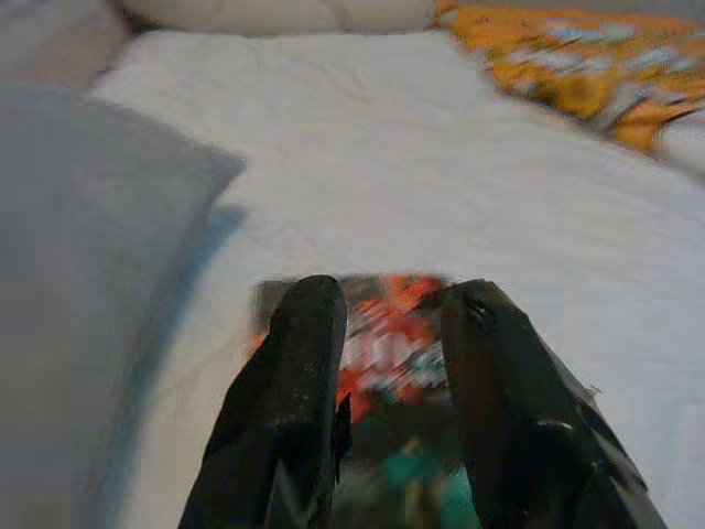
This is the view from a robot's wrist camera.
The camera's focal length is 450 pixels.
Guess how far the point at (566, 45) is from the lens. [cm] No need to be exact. 101 centimetres.
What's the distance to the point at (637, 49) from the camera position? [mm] 1038 millimetres.
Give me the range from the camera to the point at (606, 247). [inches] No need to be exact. 17 inches.
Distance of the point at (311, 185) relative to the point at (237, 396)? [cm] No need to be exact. 42 centimetres.
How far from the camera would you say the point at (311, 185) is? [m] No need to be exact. 0.48 metres.
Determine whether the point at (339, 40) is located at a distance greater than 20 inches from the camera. Yes.
